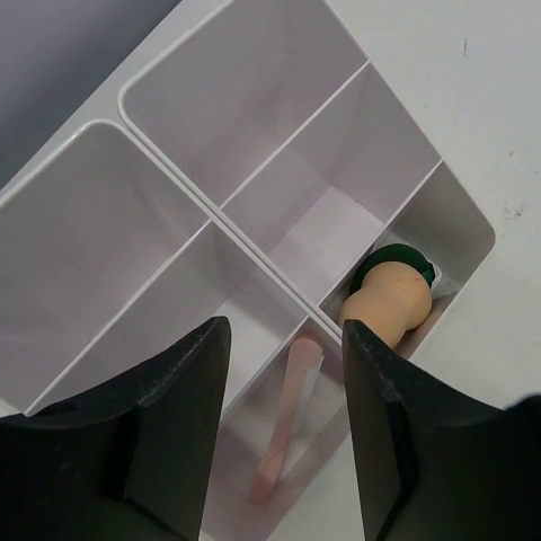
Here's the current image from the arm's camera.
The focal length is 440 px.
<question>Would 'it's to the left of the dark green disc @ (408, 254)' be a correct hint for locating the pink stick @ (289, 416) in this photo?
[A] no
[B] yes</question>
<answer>B</answer>
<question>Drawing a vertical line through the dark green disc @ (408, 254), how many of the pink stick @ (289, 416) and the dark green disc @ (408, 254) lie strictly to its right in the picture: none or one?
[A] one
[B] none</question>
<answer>B</answer>
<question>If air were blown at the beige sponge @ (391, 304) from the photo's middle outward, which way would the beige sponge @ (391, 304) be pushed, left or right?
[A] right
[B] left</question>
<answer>A</answer>
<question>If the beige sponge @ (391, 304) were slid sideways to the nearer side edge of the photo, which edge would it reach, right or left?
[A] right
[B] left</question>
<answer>A</answer>
